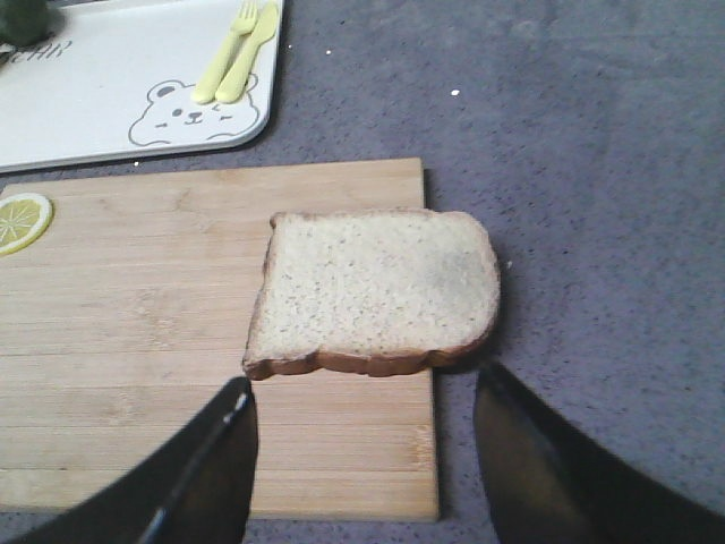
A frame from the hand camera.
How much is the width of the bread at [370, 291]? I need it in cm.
13.6cm.

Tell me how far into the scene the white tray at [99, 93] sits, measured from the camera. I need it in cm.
52.8cm.

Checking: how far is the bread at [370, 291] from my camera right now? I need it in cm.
31.6cm.

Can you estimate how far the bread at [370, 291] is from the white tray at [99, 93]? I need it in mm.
372mm.

